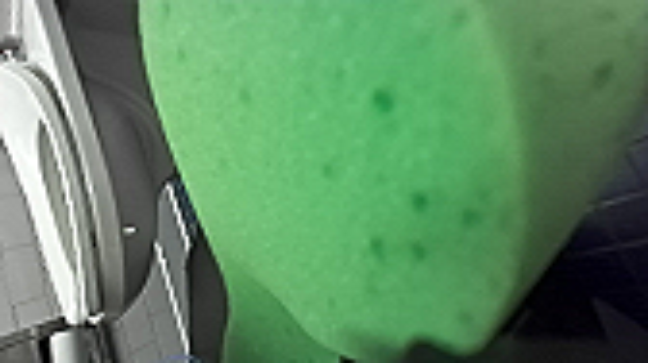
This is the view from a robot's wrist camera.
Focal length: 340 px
**Question:** is the spot at (x=133, y=322) closer than 70cm to the camera
Answer yes or no.
**Answer:** no

**Question:** Along the viewing direction, how far away is the spot at (x=611, y=222) in cm?
**Answer:** about 39.3cm

**Question:** Check if the spot at (x=86, y=264) is closer to camera than the spot at (x=156, y=330). Answer yes or no.
**Answer:** yes

**Question:** Estimate how far from the lens the spot at (x=121, y=279) is. In cm, please.
**Answer:** about 56.1cm

**Question:** ok so the spot at (x=148, y=148) and the spot at (x=113, y=191), which one is further away from the camera in this shot
**Answer:** the spot at (x=148, y=148)

